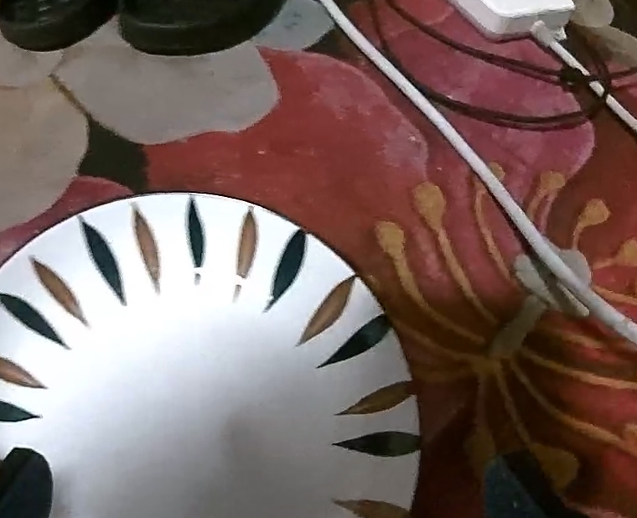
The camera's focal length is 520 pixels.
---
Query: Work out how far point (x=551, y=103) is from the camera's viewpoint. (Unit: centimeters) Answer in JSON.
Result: {"value_cm": 30}
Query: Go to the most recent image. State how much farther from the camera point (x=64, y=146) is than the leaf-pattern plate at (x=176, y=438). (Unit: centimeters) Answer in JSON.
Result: {"value_cm": 7}
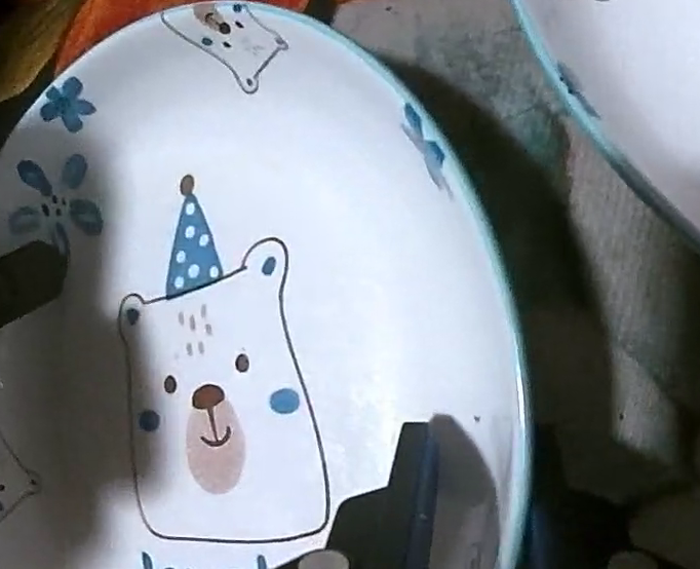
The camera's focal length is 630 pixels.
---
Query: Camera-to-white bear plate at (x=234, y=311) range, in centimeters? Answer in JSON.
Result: {"value_cm": 16}
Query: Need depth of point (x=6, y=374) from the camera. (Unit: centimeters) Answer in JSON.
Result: {"value_cm": 18}
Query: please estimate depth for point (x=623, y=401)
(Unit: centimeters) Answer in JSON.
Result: {"value_cm": 12}
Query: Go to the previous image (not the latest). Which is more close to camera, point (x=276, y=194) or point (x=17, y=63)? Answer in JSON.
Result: {"value": "point (x=276, y=194)"}
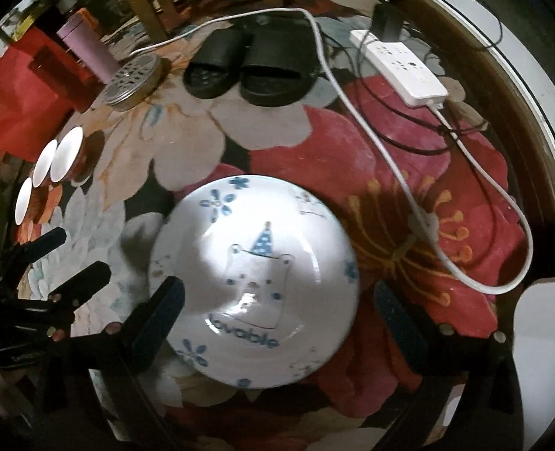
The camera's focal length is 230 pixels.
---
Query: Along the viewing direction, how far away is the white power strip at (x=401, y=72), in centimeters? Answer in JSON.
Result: {"value_cm": 24}
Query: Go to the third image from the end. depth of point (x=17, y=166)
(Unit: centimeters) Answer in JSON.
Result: {"value_cm": 25}
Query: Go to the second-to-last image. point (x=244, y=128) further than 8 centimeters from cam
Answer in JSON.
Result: {"value": true}
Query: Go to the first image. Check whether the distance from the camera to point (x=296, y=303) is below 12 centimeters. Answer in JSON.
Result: {"value": false}
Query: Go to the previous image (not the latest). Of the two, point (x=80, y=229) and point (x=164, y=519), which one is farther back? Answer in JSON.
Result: {"value": "point (x=80, y=229)"}
